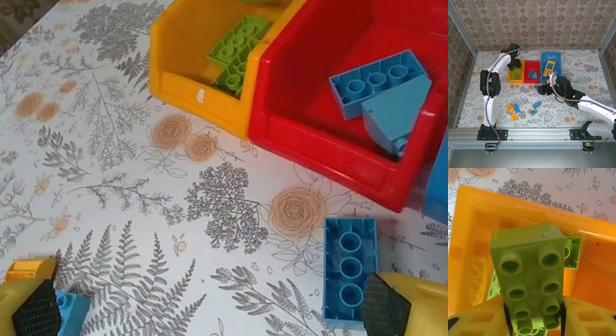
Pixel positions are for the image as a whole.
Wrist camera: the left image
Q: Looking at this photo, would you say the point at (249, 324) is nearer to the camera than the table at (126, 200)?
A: yes
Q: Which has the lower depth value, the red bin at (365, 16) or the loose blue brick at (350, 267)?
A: loose blue brick
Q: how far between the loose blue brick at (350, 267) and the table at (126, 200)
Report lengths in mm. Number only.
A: 195
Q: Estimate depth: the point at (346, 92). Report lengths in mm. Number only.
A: 326
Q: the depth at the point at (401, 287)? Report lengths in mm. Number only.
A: 84
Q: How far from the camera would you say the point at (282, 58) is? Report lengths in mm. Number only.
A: 300
